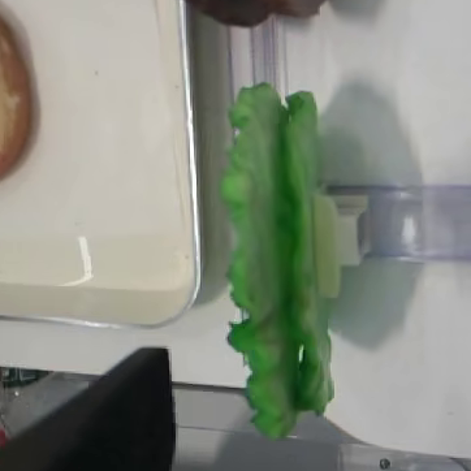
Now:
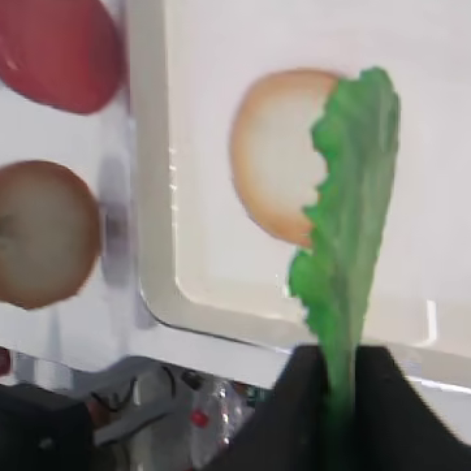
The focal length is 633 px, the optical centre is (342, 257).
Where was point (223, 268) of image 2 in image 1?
out of view
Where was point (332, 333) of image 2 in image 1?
moved
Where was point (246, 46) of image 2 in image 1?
out of view
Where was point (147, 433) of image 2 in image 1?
out of view
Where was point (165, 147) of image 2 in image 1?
out of view
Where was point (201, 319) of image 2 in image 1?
out of view
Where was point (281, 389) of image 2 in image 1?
on the gripper
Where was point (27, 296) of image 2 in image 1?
out of view
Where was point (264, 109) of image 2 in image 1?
out of view
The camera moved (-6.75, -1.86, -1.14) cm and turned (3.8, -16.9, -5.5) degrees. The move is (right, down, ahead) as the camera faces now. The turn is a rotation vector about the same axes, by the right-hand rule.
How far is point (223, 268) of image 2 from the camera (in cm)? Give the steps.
Same point in image 1: out of view, so can't triangulate
Depth ≈ 41.1 cm
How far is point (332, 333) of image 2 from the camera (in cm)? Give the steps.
Same point in image 1: it moved, so can't triangulate
Depth ≈ 10.5 cm
